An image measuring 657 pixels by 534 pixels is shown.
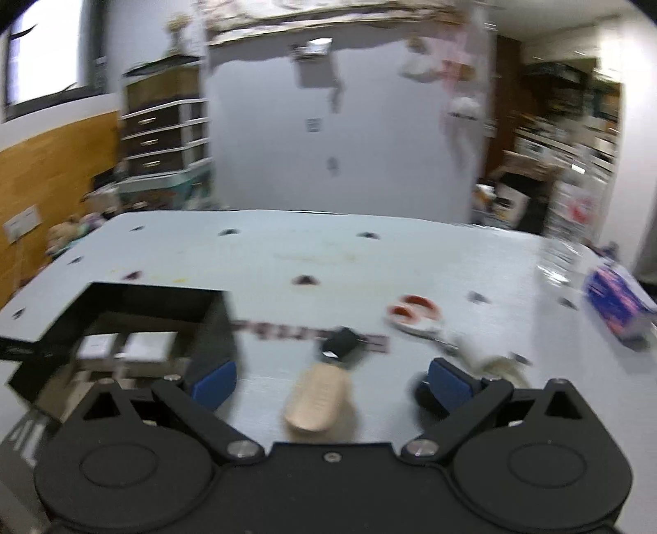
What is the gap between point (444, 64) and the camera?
0.864 metres

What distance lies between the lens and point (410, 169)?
3.719 feet

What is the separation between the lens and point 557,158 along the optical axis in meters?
1.832

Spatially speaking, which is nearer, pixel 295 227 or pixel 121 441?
pixel 121 441

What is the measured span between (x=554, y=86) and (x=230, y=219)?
346.4 cm

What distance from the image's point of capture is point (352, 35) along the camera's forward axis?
33.93 inches

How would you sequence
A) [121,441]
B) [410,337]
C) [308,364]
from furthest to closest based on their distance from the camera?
[410,337]
[308,364]
[121,441]

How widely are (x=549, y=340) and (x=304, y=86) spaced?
1158 mm

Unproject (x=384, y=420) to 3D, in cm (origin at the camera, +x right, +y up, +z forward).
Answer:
(4.2, -11.5, 23.8)

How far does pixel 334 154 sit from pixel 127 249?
2.915 ft

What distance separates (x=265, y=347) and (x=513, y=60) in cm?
356.4

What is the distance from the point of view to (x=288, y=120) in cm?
109.6

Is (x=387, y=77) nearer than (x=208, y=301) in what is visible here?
No

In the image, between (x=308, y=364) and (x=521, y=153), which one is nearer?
(x=308, y=364)

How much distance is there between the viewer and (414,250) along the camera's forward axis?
19.16 inches

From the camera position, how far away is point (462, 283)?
0.409 meters

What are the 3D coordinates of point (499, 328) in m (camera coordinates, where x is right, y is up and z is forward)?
(0.197, -0.053, 0.329)

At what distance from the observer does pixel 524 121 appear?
7.793 feet

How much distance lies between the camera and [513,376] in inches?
9.69

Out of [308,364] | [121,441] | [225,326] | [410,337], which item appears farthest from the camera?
[410,337]

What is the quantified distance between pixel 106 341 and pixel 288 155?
3.583ft

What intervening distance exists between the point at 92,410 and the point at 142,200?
1233 mm

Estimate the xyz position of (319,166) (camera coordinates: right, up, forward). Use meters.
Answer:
(-0.067, 0.479, 1.183)
